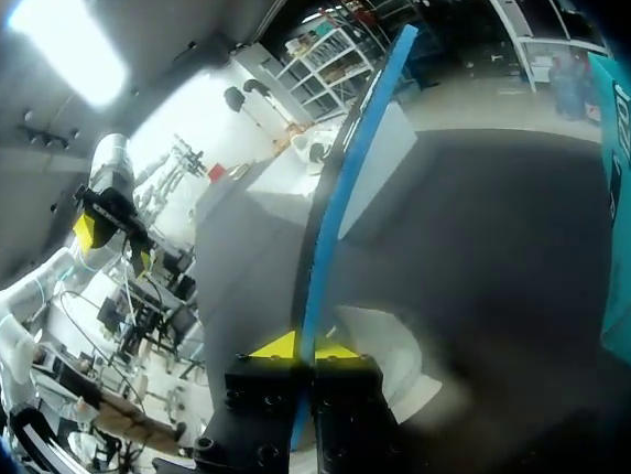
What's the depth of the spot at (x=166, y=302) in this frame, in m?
1.736m from the camera.
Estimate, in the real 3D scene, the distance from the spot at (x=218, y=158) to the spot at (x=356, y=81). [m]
The distance is about 2.878m.
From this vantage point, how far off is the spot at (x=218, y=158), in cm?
402.0cm, roughly.
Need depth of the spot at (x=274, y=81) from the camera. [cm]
407.6cm or so.
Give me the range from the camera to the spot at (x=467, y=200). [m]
The depth is 0.263m.
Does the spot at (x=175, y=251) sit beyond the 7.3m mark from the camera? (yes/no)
no
